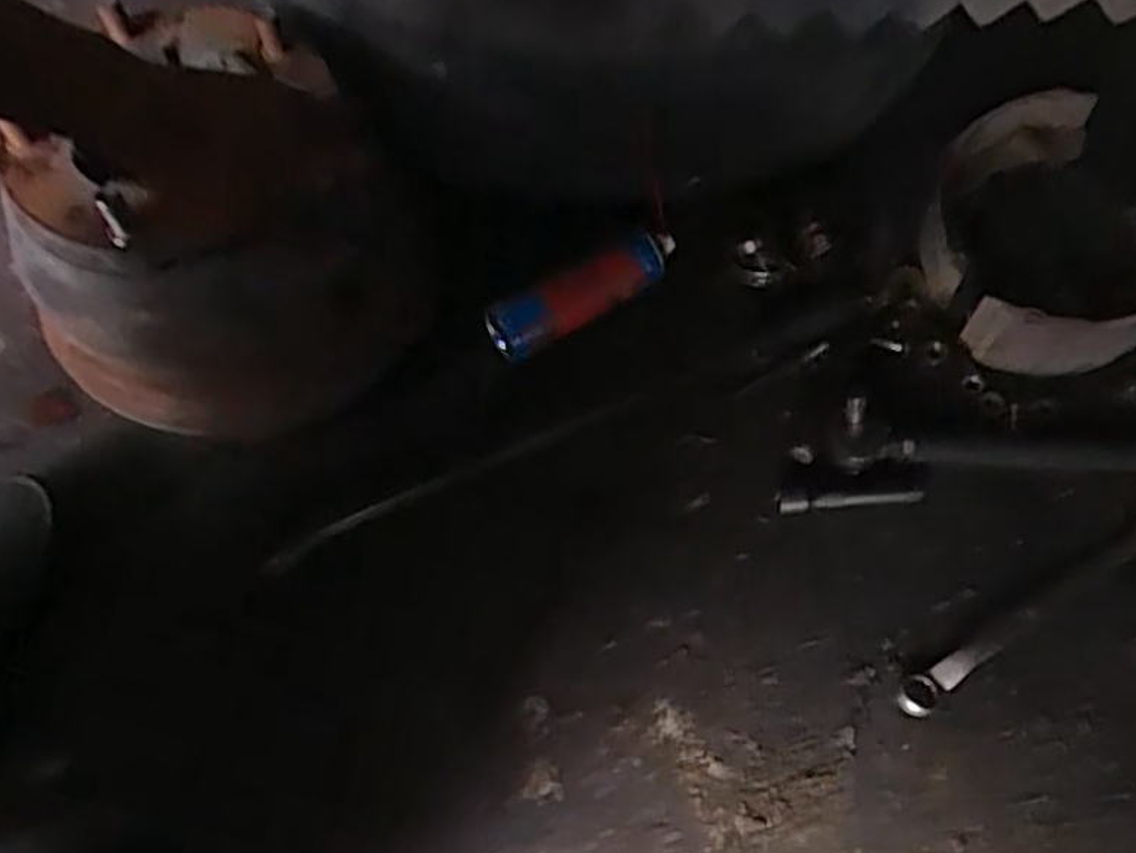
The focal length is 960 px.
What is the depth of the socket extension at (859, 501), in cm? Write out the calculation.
Endpoints: (776, 506), (921, 500)
Physical size ≈ 11.9 cm
Apparent size = √((921 - 776)² + (506 - 500)²) = 145 px
Depth = focal length · physical size / apparent size = 960 · 11.9 / 145 = 78.8 cm
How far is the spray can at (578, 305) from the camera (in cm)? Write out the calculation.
Endpoints: (490, 340), (672, 245)
Physical size ≈ 17.6 cm
Apparent size = √((672 - 490)² + (340 - 245)²) = 205 px
Depth = focal length · physical size / apparent size = 960 · 17.6 / 205 = 82.4 cm
